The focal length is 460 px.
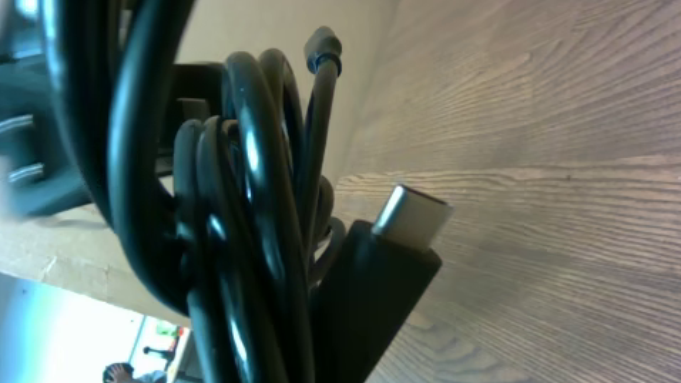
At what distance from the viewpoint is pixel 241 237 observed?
0.068 meters

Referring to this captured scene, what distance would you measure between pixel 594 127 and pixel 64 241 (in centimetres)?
77.5

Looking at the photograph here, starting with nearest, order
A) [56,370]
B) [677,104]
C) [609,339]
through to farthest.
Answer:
[609,339] < [677,104] < [56,370]

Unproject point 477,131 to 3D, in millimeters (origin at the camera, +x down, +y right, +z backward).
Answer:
(-63, 145, -517)

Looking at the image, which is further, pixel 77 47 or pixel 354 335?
pixel 354 335

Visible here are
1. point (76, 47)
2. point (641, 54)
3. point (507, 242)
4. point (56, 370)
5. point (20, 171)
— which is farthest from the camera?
point (56, 370)

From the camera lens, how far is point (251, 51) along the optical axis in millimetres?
876

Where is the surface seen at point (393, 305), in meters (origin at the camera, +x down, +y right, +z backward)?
(0.022, 0.010, -0.088)

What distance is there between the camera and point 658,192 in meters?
0.305

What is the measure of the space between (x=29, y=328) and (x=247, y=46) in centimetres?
359.8

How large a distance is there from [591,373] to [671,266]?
79mm

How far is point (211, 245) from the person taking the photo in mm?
68

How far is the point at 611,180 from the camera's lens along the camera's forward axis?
0.339 metres

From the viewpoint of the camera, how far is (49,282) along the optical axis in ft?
2.445

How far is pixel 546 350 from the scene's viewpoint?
1.092 ft

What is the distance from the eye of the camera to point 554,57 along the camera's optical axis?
1.464 feet

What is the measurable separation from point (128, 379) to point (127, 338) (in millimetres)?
364

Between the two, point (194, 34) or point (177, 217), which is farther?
point (194, 34)

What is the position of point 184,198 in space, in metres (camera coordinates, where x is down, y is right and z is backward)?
(0.001, -0.024, -0.069)

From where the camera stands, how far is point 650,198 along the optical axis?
308 millimetres

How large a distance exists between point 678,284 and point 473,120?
11.62 inches

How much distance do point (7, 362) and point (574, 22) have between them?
426.5 cm
